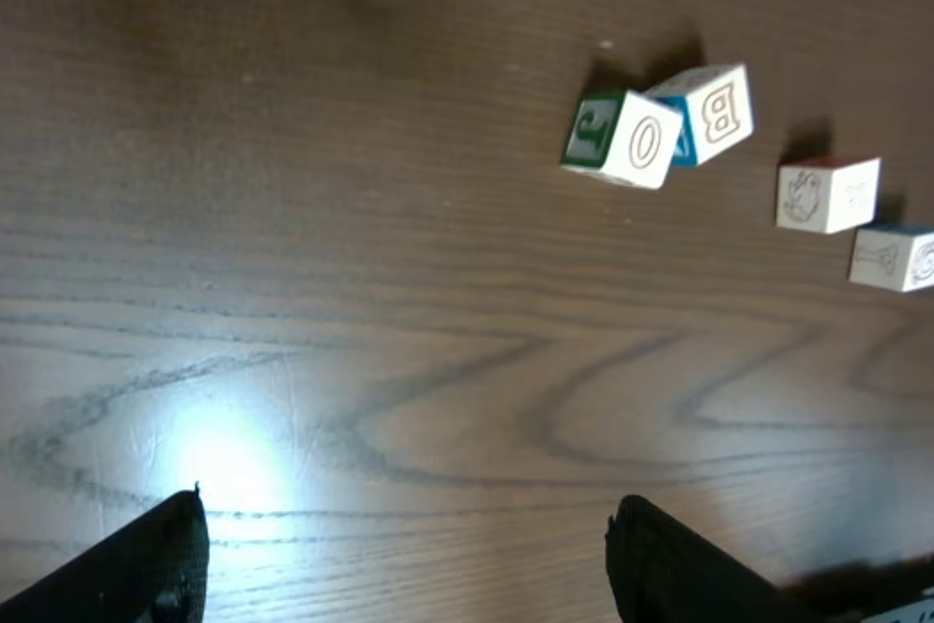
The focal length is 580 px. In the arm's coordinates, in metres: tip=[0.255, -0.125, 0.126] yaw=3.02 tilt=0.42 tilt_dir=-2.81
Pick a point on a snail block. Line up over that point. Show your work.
Snail block: at (899, 251)
Where the gripper would land: (270, 315)
Offset right in the image ~ 0.323 m
Offset up in the image ~ 0.015 m
Image right, in the arm's axes = (cos(yaw), sin(yaw)) = (cos(3.02), sin(3.02)) = (-0.993, 0.121)
Image up, in the arm's axes = (-sin(yaw), cos(yaw)) = (-0.121, -0.993)
Move = offset right * image right + offset up * image up = 0.323 * (-0.993, 0.121) + 0.015 * (-0.121, -0.993) = (-0.323, 0.024) m
Target = tip + move = (0.255, -0.125) + (-0.323, 0.024) = (-0.068, -0.101) m
Distance to move = sqrt((-0.323)**2 + 0.024**2) = 0.324 m
Lined up to begin with (within 0.02 m)? 0.324 >= 0.02, so no
